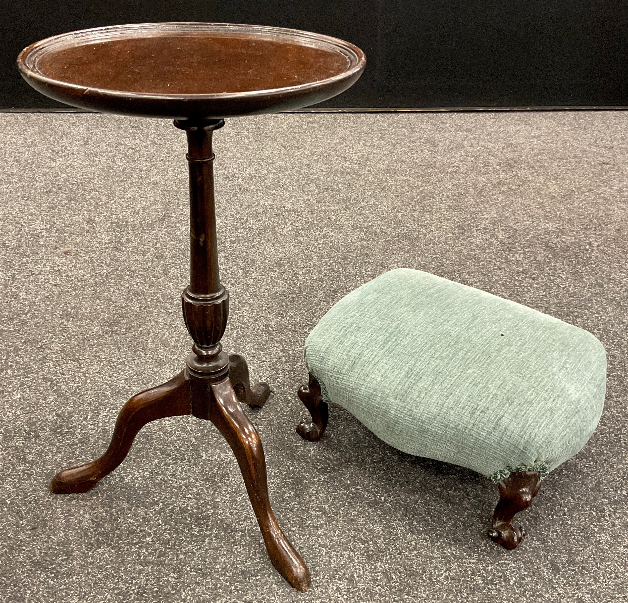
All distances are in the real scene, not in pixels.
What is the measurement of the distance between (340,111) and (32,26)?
5.10 ft

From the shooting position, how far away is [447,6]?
3.39 metres

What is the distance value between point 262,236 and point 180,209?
361 millimetres

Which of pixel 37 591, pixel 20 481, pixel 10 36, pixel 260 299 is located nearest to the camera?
pixel 37 591

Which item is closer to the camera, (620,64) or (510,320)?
(510,320)

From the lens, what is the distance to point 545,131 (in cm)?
329

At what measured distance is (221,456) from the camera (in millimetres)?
1462

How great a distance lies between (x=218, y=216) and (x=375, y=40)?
1.54m

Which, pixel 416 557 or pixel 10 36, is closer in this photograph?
pixel 416 557

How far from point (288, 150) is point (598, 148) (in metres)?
1.41

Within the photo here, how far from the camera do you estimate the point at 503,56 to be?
3.51m

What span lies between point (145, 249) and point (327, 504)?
121 centimetres

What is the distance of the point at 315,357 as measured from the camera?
1.38 metres

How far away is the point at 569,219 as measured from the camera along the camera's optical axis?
8.20 ft

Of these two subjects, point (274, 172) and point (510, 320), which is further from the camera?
point (274, 172)

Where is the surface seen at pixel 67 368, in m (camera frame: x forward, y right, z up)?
(1.70, -0.62, -0.17)

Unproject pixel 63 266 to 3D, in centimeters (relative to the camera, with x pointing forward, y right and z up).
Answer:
(213, -79, 11)

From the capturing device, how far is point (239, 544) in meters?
1.28

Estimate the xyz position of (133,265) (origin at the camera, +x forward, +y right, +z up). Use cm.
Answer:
(215, -57, 11)

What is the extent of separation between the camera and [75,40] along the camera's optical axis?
1.22 metres

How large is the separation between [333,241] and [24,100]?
2008 mm

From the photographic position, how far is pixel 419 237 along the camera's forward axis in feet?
7.79

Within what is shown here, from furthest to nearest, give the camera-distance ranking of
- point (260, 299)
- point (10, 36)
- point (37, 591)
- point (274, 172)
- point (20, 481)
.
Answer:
point (10, 36)
point (274, 172)
point (260, 299)
point (20, 481)
point (37, 591)
